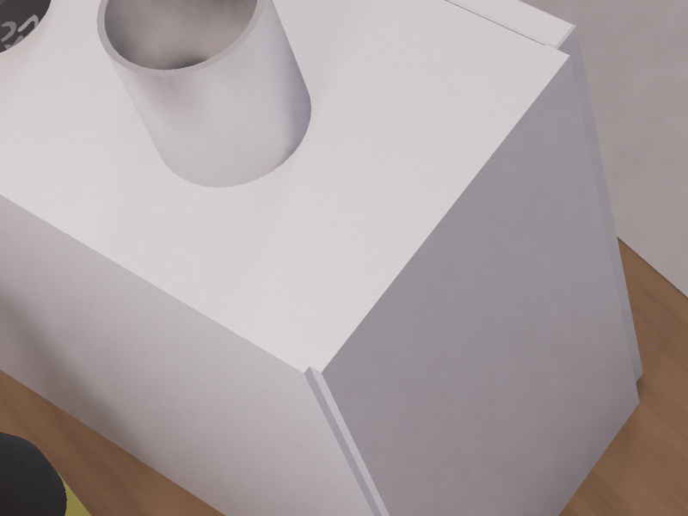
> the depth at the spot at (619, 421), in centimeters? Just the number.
103.1
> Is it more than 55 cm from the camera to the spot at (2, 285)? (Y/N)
Y
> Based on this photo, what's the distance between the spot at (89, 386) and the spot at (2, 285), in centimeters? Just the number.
8.6
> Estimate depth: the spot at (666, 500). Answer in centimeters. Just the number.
101.1
